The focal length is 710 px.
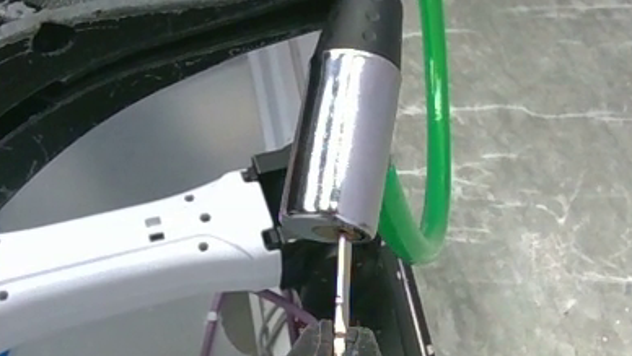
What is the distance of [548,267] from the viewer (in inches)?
19.85

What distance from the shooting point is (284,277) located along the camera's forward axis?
43.6cm

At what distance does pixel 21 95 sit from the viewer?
0.538 ft

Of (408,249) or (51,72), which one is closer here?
(51,72)

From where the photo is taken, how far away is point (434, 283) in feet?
1.729

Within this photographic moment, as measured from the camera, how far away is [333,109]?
0.154 meters

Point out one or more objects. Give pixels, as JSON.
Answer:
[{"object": "key", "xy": [339, 290]}]

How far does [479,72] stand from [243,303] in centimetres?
27.4

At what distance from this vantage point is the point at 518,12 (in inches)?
24.04

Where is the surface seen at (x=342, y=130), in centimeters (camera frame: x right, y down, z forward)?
(0.6, -1.0, 15.2)

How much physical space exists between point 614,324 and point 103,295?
0.336 m

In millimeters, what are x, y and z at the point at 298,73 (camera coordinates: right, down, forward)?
(-14, -93, 654)

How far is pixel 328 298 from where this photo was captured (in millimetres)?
463

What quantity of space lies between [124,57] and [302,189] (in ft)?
0.185

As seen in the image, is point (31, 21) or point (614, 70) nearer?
point (31, 21)

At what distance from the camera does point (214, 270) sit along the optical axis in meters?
0.415

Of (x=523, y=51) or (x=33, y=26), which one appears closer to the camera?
(x=33, y=26)

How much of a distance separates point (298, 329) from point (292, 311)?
0.016 meters
